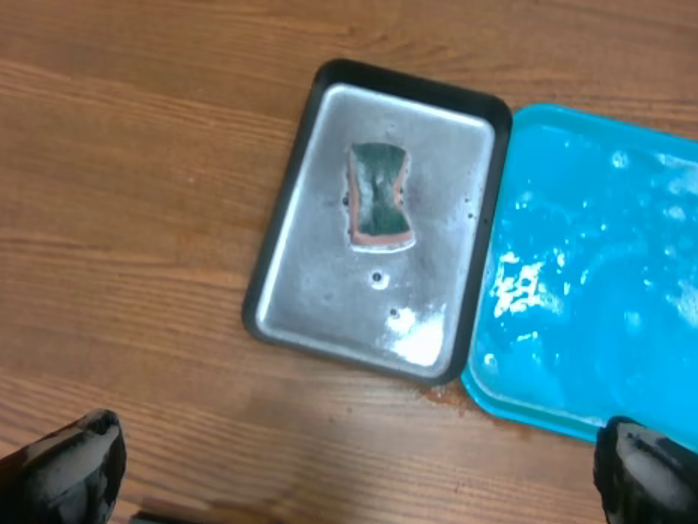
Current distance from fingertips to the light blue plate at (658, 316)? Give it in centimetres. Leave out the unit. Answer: 44.0
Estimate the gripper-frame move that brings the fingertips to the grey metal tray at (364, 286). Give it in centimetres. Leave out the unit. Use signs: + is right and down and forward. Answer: (0.3, 13.5, 30.9)
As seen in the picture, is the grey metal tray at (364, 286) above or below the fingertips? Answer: Above.
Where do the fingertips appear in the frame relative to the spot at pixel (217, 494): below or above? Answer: Above.
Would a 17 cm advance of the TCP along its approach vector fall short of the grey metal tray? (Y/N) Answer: Y.
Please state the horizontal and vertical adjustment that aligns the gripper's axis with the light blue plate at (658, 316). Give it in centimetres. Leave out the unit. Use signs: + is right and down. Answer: (27.0, 16.4)
